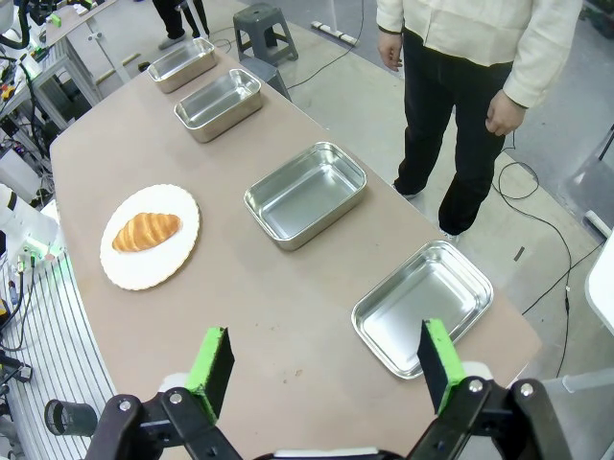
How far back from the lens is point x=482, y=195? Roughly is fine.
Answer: Approx. 1.2 m.
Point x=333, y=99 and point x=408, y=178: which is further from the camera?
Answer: Point x=333, y=99.
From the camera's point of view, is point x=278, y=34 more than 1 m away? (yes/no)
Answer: Yes.
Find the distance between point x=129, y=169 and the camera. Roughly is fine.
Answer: Approx. 0.7 m.
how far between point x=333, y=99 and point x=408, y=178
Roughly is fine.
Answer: Approx. 0.9 m.
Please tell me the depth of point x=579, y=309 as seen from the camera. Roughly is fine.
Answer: Approx. 1.2 m.
